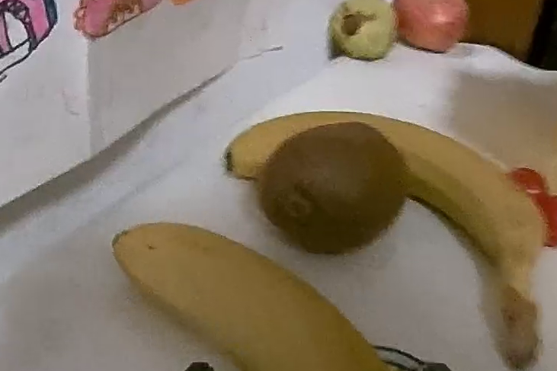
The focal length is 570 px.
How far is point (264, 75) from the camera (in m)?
0.333
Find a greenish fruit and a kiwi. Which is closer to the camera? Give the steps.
Greenish fruit: pixel (365, 20), depth: about 39.7 cm
Kiwi: pixel (331, 189), depth: about 20.8 cm
Comparison: 20.8 < 39.7
Closer: kiwi
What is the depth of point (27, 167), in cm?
17.3
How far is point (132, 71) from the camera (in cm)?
20.9
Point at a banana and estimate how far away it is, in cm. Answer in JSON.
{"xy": [454, 179], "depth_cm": 25.1}
